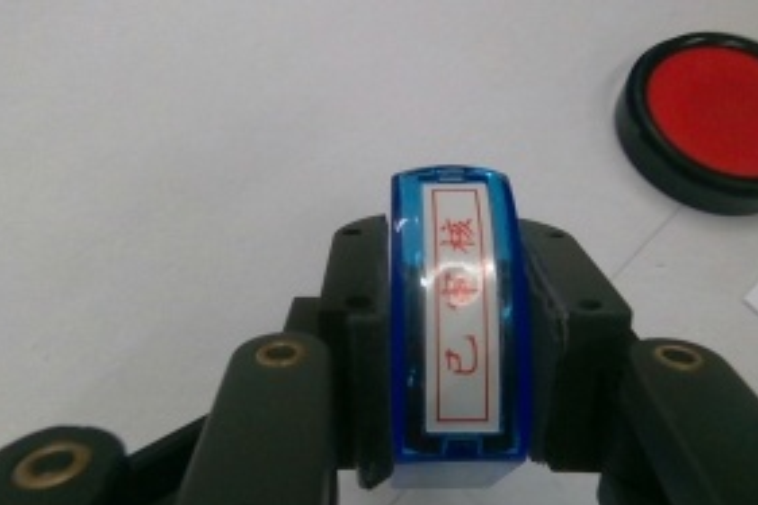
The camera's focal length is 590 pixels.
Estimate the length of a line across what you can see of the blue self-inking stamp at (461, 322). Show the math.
Real size ~ 5.4 cm
Edge pixels: (461, 168), (461, 460)
Size in the image = 460 - 168 = 292 px
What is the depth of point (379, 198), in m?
0.185
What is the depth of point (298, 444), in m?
0.063
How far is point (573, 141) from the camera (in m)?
0.198
